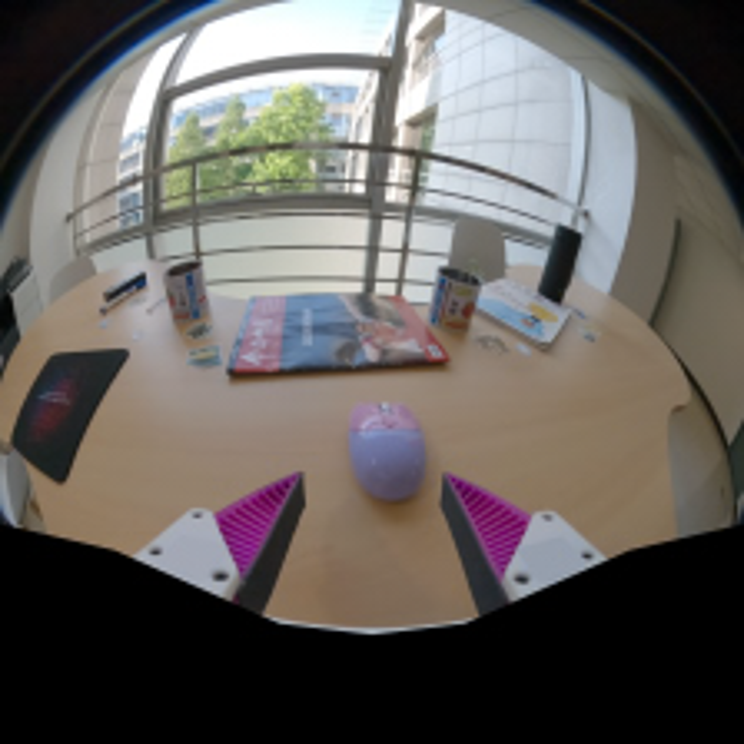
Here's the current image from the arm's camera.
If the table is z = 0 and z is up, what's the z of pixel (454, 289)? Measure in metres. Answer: 0.069m
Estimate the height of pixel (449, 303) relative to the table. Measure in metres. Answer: 0.045m
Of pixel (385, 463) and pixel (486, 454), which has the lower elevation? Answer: pixel (486, 454)
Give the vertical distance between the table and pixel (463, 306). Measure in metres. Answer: 0.044m
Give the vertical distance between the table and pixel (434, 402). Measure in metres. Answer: 0.000m
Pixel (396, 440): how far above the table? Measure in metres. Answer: 0.035m
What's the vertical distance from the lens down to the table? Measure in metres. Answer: 0.219m
